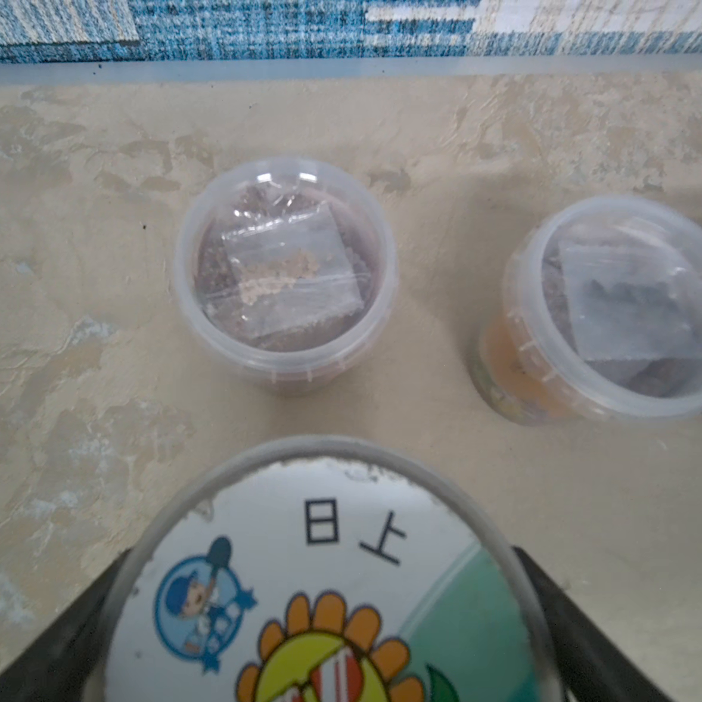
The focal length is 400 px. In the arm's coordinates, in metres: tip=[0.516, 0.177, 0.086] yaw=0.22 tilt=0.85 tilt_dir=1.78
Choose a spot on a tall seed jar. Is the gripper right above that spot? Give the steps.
Tall seed jar: at (311, 651)
Spot straight below the gripper: (321, 583)
Error right in the image ≈ -0.002 m
Error up in the image ≈ -0.007 m
Image right, in the arm's axes = (cos(yaw), sin(yaw)) = (cos(0.22), sin(0.22)) = (0.976, 0.218)
Image up, in the arm's axes = (-sin(yaw), cos(yaw)) = (-0.218, 0.976)
Move = error right × image right + error up × image up = -0.002 × (0.976, 0.218) + (-0.007) × (-0.218, 0.976) = (0.000, -0.007) m
Target = tip + move = (0.516, 0.177) + (0.000, -0.007) = (0.516, 0.170) m
Distance to move = √(0.000² + (-0.007)²) = 0.007 m
Lined up (within 0.02 m)? 0.007 < 0.02, so yes
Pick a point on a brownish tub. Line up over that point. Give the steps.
Brownish tub: at (285, 272)
Spot straight below the gripper: (321, 583)
Error right in the image ≈ -0.012 m
Error up in the image ≈ 0.080 m
Image right, in the arm's axes = (cos(yaw), sin(yaw)) = (cos(0.22), sin(0.22)) = (0.976, 0.218)
Image up, in the arm's axes = (-sin(yaw), cos(yaw)) = (-0.218, 0.976)
Move = error right × image right + error up × image up = -0.012 × (0.976, 0.218) + 0.080 × (-0.218, 0.976) = (-0.029, 0.075) m
Target = tip + move = (0.516, 0.177) + (-0.029, 0.075) = (0.487, 0.252) m
Distance to move = √((-0.029)² + 0.075²) = 0.080 m
Already lined up (within 0.02 m)? 0.080 ≥ 0.02, so no
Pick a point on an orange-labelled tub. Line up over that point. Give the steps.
Orange-labelled tub: at (621, 311)
Spot straight below the gripper: (321, 583)
Error right in the image ≈ 0.094 m
Error up in the image ≈ 0.071 m
Image right, in the arm's axes = (cos(yaw), sin(yaw)) = (cos(0.22), sin(0.22)) = (0.976, 0.218)
Image up, in the arm's axes = (-sin(yaw), cos(yaw)) = (-0.218, 0.976)
Move = error right × image right + error up × image up = 0.094 × (0.976, 0.218) + 0.071 × (-0.218, 0.976) = (0.076, 0.090) m
Target = tip + move = (0.516, 0.177) + (0.076, 0.090) = (0.592, 0.267) m
Distance to move = √(0.076² + 0.090²) = 0.118 m
Already lined up (within 0.02 m)? 0.118 ≥ 0.02, so no
